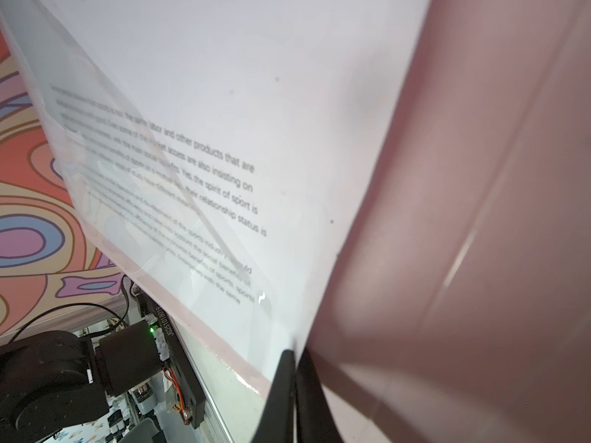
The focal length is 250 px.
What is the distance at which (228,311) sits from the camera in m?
0.114

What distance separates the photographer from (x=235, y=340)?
0.121 meters

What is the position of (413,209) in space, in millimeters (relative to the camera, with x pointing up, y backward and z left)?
(2, -50, -24)

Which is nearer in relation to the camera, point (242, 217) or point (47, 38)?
point (242, 217)

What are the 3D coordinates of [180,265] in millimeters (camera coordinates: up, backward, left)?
(-21, -128, 60)

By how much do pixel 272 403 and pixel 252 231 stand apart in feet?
0.152

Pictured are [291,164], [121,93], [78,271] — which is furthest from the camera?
[78,271]

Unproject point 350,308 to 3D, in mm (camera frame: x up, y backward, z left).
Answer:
(-23, -70, -15)

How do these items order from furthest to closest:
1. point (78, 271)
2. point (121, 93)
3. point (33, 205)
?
point (78, 271) → point (33, 205) → point (121, 93)

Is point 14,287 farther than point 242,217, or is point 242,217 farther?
point 14,287

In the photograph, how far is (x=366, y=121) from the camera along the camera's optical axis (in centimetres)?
4.9

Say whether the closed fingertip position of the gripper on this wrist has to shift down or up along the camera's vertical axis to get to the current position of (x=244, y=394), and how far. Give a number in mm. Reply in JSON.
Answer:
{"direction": "down", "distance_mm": 64}

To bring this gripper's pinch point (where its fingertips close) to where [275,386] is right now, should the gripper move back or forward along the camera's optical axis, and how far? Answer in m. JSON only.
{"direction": "back", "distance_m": 0.022}

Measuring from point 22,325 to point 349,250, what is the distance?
739 millimetres

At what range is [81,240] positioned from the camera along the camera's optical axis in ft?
1.596

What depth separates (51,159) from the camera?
397 millimetres

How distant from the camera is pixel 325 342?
0.082 metres

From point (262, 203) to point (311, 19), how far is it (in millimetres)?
44

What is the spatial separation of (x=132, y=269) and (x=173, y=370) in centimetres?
16.8

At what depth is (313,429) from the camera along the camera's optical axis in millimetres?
59

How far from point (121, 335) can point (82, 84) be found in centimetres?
26.7

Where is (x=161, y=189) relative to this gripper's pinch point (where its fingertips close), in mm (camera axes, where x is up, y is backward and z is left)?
(64, -15, 57)

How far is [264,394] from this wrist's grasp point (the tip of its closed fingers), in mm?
47

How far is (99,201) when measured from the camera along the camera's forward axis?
16.5cm

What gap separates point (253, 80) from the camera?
61mm

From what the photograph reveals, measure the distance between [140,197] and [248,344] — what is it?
0.087 metres

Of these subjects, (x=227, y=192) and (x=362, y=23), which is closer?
(x=362, y=23)
